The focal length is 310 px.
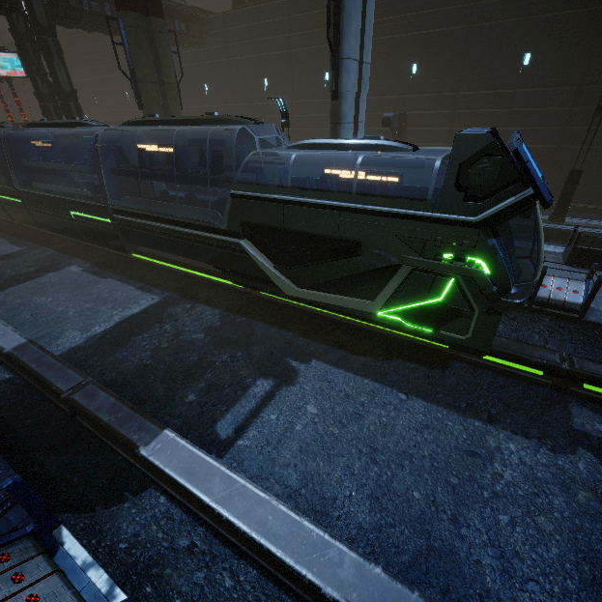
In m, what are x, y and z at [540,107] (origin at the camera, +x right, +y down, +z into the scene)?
(13.64, -11.01, 17.63)

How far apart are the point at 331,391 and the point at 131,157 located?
41.0 ft

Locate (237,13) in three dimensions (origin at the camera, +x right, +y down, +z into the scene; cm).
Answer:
(-486, -2188, 2337)

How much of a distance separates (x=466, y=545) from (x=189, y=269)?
42.6 ft

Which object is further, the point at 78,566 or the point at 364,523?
the point at 364,523

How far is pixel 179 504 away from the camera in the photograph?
576 cm

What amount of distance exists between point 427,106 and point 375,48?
5083mm

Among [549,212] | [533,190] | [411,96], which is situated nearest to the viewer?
[533,190]

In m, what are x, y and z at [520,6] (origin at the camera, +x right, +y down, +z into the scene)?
(11.43, -15.37, 16.11)

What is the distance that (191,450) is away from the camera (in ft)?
19.5

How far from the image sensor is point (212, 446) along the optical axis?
6.79 m

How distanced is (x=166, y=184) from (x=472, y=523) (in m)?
18.7

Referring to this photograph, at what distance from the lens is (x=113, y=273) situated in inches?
568

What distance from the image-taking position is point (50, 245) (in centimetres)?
1785

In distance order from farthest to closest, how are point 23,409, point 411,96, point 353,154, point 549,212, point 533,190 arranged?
point 411,96 > point 549,212 > point 353,154 > point 23,409 > point 533,190

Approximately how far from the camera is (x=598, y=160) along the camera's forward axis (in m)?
17.3

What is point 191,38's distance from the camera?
2436 cm

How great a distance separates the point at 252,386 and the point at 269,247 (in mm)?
3990

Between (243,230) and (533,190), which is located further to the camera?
(243,230)

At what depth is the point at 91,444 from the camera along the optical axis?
6807 mm

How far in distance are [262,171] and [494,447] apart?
10252 mm

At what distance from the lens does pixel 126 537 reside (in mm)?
4976

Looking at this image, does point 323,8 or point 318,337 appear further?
point 323,8
